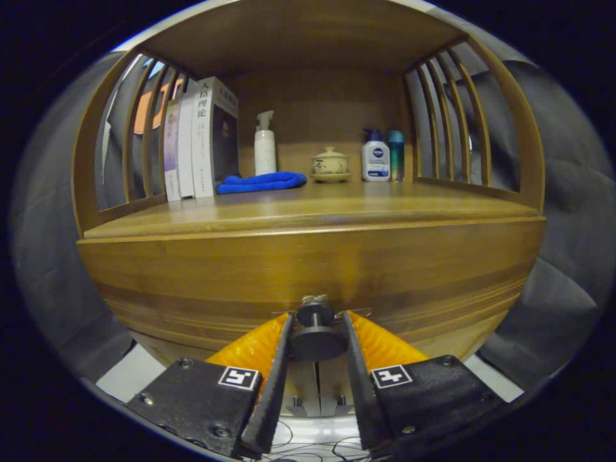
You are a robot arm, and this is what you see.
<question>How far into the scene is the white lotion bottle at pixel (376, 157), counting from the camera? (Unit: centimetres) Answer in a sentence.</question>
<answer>In this image, the depth of the white lotion bottle at pixel (376, 157) is roughly 39.5 centimetres.</answer>
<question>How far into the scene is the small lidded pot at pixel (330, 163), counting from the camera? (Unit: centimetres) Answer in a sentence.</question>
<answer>In this image, the depth of the small lidded pot at pixel (330, 163) is roughly 36.7 centimetres.</answer>
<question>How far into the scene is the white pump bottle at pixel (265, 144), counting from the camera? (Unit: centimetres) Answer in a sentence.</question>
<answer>In this image, the depth of the white pump bottle at pixel (265, 144) is roughly 38.3 centimetres.</answer>
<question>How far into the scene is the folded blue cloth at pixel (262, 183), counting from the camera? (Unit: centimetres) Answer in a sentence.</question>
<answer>In this image, the depth of the folded blue cloth at pixel (262, 183) is roughly 31.8 centimetres.</answer>
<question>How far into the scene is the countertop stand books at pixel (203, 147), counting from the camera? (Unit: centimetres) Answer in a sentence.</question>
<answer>In this image, the depth of the countertop stand books at pixel (203, 147) is roughly 28.1 centimetres.</answer>
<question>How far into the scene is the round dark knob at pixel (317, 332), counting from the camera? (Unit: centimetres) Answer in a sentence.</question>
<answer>In this image, the depth of the round dark knob at pixel (317, 332) is roughly 10.5 centimetres.</answer>
